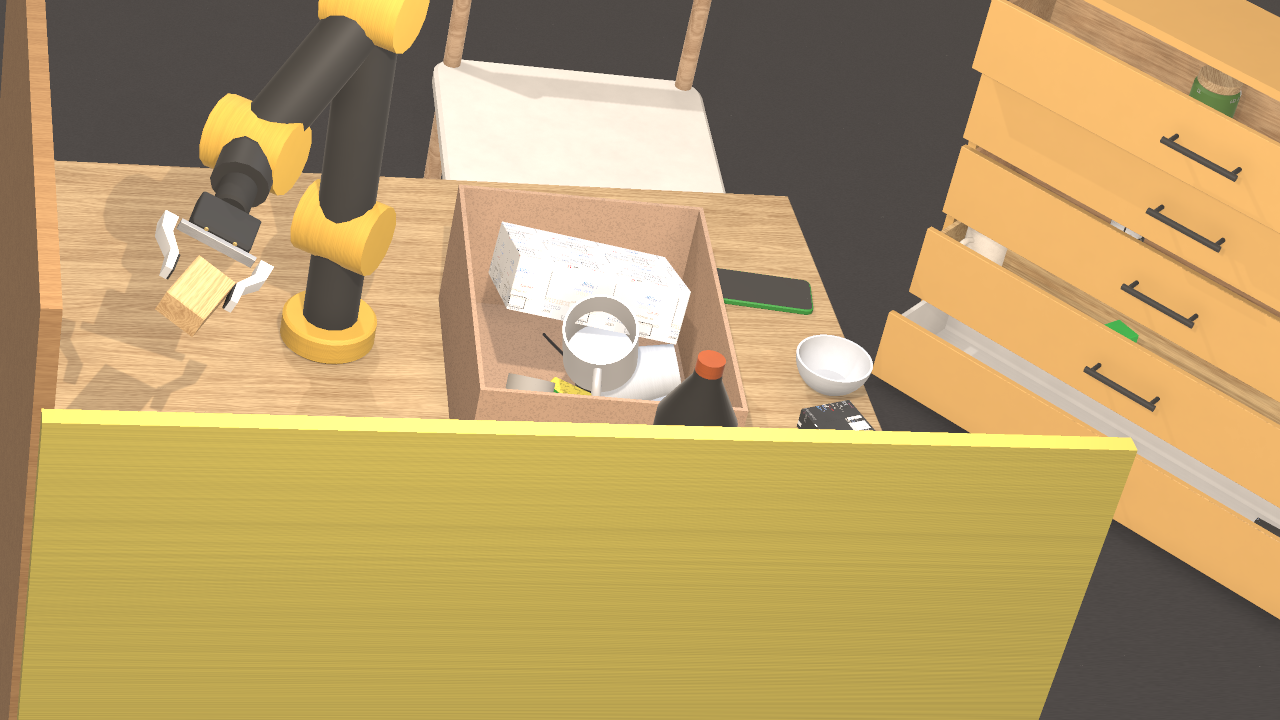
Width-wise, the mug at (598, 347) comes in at 9cm.
